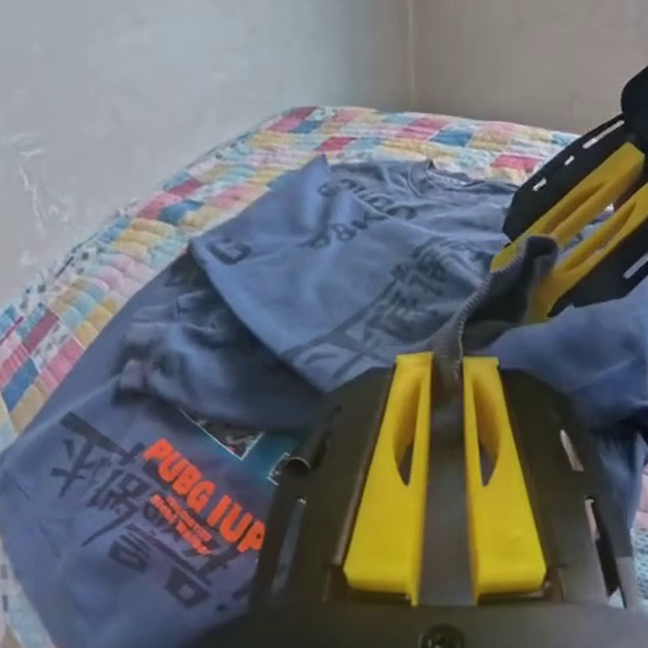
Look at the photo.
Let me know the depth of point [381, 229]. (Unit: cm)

Approx. 42.3 cm

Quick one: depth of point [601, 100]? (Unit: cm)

Approx. 100.6 cm

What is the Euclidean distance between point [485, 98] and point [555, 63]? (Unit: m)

Approx. 0.337 m

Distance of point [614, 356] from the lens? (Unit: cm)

Approx. 21.7 cm

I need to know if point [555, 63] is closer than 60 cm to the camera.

Nope

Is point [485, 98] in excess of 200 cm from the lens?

Nope

